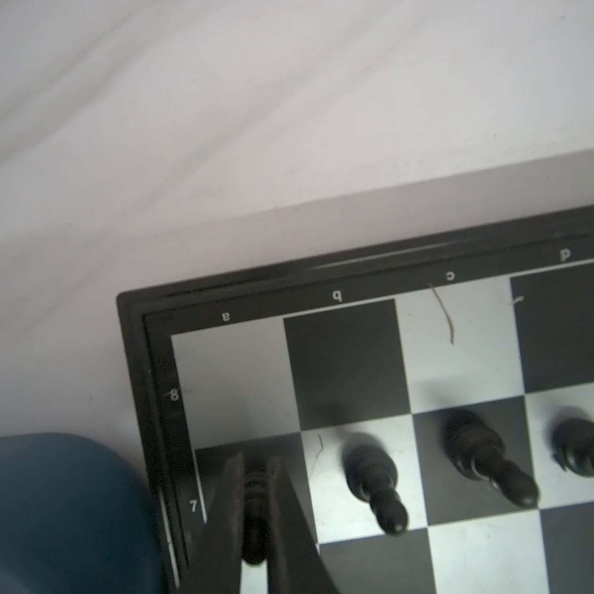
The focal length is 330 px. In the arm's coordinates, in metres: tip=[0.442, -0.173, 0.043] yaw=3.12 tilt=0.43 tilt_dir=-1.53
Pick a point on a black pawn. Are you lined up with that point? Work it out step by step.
Black pawn: at (255, 514)
Where the gripper would land: (254, 454)
Offset right in the picture ≈ 0.001 m
Offset up in the picture ≈ 0.001 m
Picture right, in the arm's axes = (cos(yaw), sin(yaw)) = (cos(3.12), sin(3.12)) = (-1.000, 0.022)
Picture up, in the arm's axes = (-sin(yaw), cos(yaw)) = (-0.022, -1.000)
Move = offset right × picture right + offset up × picture up = 0.001 × (-1.000, 0.022) + 0.001 × (-0.022, -1.000) = (-0.001, -0.001) m
New position = tip + move = (0.442, -0.173) + (-0.001, -0.001) = (0.441, -0.174) m
Length of the move = √((-0.001)² + (-0.001)²) = 0.001 m
Lined up (within 0.02 m)? 0.001 < 0.02, so yes
